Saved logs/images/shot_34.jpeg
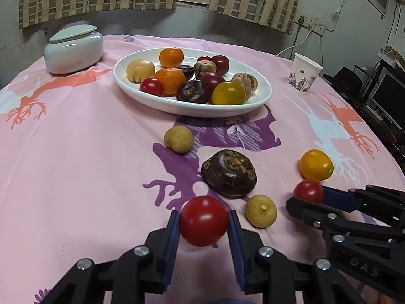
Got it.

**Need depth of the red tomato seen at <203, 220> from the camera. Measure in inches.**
Looks like 4.2 inches.

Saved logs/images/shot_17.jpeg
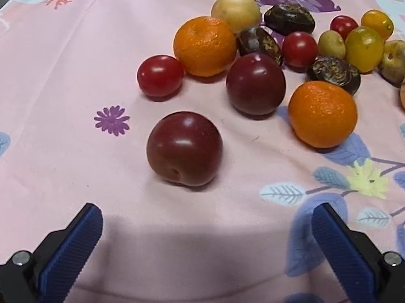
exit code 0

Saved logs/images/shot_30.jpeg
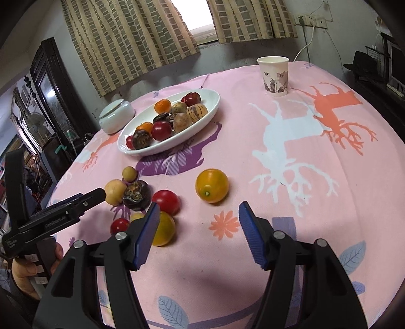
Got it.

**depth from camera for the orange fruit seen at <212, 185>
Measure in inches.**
It's roughly 6.2 inches from the lens.

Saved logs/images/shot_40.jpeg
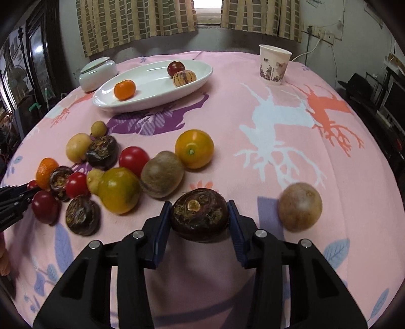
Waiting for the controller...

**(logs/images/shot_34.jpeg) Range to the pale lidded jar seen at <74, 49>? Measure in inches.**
Approximately 9.9 inches.

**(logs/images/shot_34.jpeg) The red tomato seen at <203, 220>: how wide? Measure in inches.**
roughly 1.2 inches

